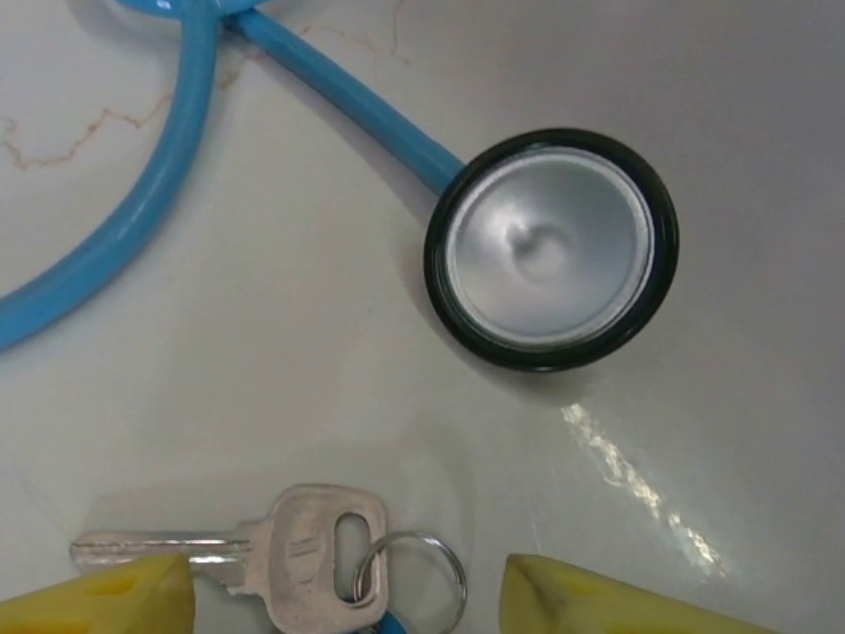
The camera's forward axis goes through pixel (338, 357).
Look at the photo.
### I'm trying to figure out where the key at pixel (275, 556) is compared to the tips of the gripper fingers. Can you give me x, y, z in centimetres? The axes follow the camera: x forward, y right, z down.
(0.9, -1.2, -0.1)

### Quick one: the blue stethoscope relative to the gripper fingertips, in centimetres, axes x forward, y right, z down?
(2.4, 3.9, -5.3)

